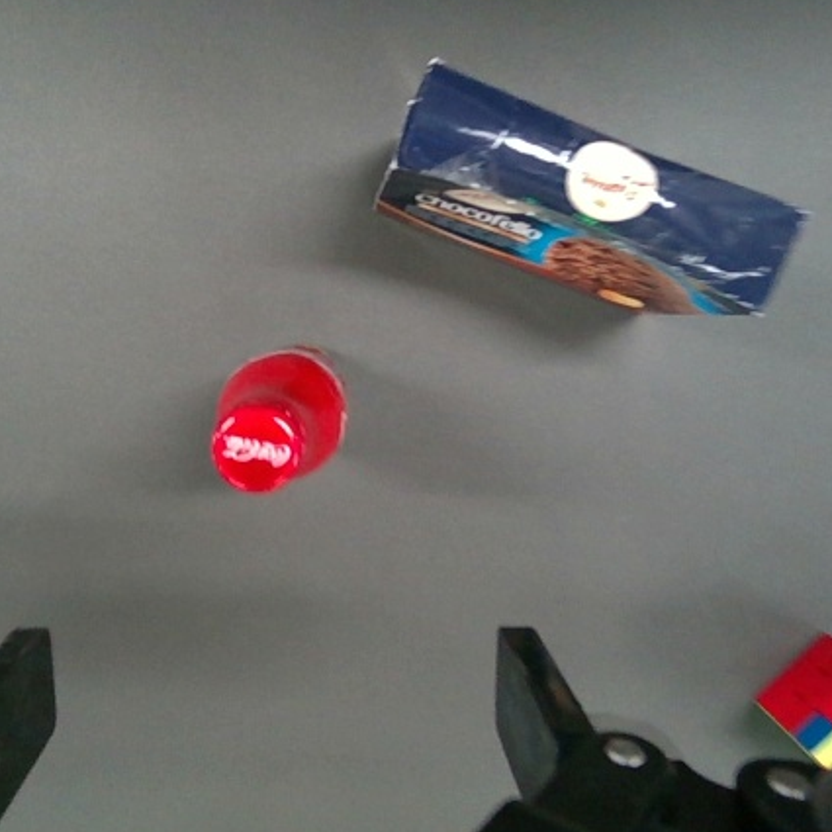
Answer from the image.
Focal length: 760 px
Operator: Report fingertip-to-bottle at (280,406) range. I need it in inches. A rough figure will do.
Robot: Approximately 4 inches.
